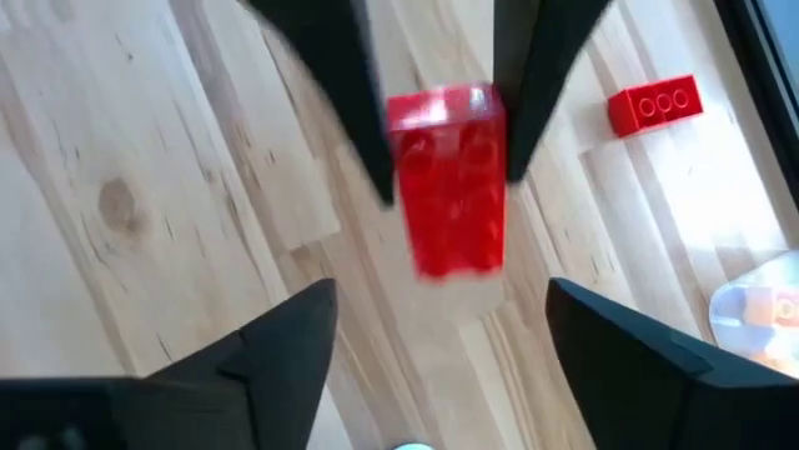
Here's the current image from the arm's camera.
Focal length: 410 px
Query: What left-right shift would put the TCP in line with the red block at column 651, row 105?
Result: right 6.7 inches
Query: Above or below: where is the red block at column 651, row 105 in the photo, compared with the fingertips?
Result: above
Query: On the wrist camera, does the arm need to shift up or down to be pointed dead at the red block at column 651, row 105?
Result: up
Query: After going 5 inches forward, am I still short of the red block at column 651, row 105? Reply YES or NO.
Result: YES
